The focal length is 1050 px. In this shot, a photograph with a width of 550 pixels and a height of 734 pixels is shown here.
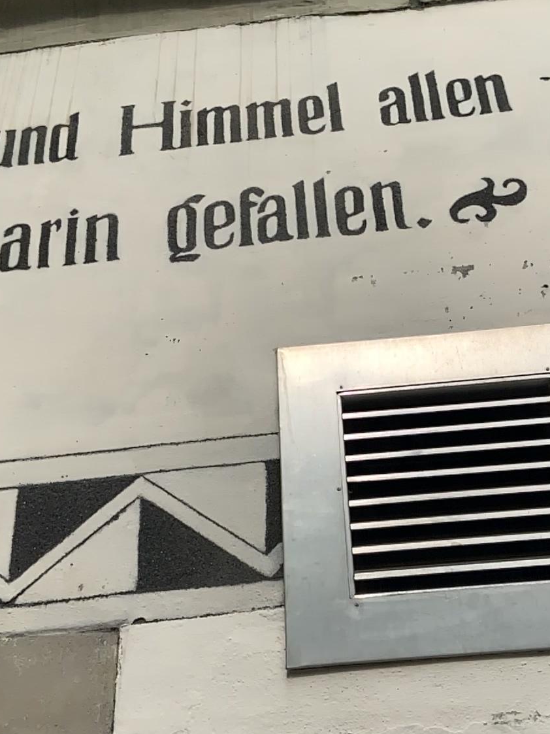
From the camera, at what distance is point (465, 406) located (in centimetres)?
171

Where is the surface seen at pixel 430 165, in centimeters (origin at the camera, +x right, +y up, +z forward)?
(30, 38, 198)

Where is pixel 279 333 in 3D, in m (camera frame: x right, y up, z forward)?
(0.01, 0.06, 1.81)

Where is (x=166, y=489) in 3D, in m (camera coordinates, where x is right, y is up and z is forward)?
(-0.17, -0.20, 1.67)

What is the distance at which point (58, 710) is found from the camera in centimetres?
151

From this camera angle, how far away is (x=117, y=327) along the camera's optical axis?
1862mm

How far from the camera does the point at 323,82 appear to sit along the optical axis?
2150mm

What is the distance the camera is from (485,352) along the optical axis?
1.73 m

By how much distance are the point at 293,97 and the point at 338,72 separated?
11 centimetres

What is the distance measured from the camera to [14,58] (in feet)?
7.63

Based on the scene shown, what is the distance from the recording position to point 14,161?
2131 mm

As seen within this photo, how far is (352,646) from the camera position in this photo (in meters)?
1.47

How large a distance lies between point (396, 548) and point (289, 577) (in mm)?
182

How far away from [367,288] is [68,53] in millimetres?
938

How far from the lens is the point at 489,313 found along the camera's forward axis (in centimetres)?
179
